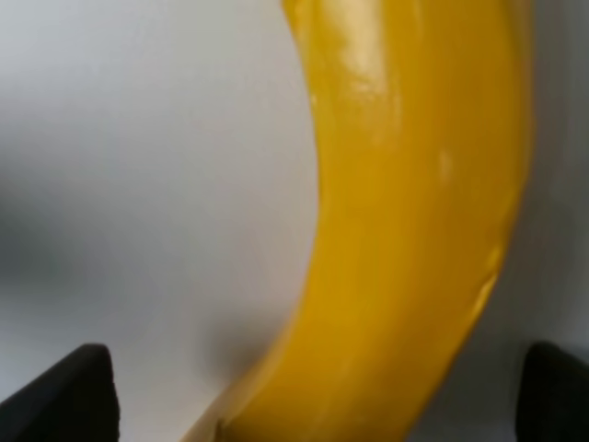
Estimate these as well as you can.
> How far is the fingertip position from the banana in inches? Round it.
3 inches.
